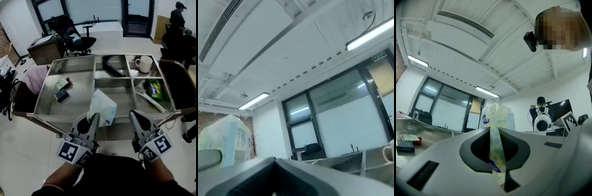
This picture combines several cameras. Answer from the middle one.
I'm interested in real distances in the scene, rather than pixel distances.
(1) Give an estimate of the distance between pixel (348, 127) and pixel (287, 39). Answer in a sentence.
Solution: Measured in 3D, the distance from pixel (348, 127) to pixel (287, 39) is 2.52 m.
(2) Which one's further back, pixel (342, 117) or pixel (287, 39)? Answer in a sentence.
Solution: Out of pixel (342, 117) and pixel (287, 39), the one further from the camera is pixel (342, 117).
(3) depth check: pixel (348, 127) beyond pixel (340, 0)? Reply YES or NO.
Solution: YES.
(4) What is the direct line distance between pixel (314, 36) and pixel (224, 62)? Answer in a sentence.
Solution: The segment joining pixel (314, 36) and pixel (224, 62) has a length of 1.81 m.
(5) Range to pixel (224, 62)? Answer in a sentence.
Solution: The z-distance from the camera to pixel (224, 62) is 1.72 m.
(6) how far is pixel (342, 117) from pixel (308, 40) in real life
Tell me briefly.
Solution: Straight-line distance, pixel (308, 40) to pixel (342, 117): 2.09 m.
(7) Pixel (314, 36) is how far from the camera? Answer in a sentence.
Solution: Along the camera's viewing axis, pixel (314, 36) is 2.18 m out.
